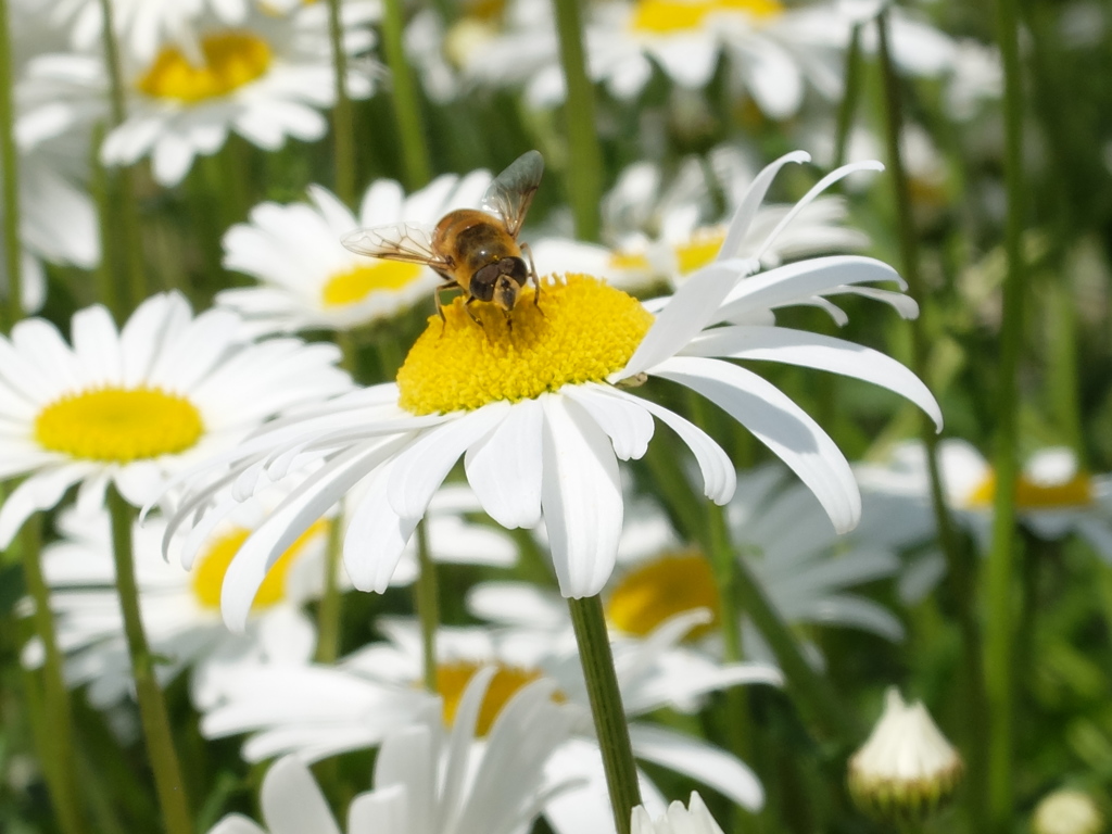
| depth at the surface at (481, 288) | 0.18 m |
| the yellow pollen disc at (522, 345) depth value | 0.16 m |
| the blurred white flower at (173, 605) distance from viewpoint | 0.25 m |
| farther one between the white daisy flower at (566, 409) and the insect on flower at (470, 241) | The insect on flower |
